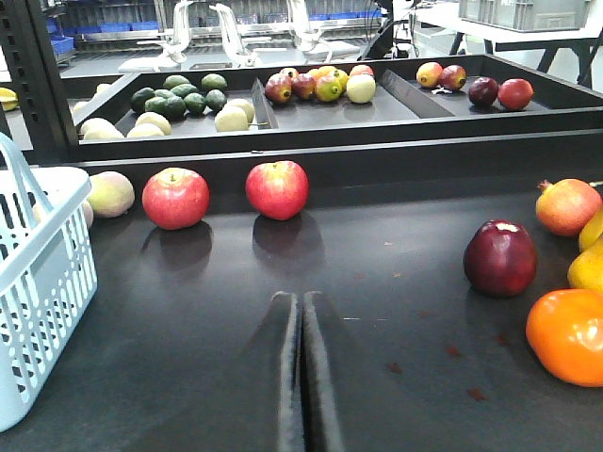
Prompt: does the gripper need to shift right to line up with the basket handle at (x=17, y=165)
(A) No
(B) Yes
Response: A

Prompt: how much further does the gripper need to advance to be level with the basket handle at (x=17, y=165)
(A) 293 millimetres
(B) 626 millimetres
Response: A

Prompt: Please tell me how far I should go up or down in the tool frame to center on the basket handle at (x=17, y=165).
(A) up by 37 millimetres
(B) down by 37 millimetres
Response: B

